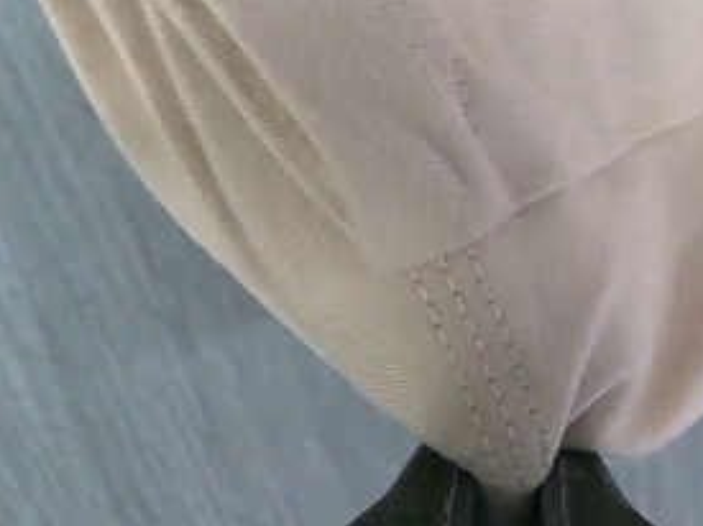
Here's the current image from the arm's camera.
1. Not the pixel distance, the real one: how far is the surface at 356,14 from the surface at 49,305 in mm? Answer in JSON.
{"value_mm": 70}
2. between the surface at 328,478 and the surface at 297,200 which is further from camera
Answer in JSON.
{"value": "surface at 328,478"}
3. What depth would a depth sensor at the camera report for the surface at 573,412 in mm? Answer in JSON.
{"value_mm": 138}
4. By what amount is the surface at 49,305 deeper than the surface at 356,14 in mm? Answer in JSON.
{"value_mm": 28}
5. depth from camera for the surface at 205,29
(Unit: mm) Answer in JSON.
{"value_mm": 140}
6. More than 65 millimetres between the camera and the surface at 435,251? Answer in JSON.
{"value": true}
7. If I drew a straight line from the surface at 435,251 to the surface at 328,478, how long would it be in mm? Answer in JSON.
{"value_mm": 74}
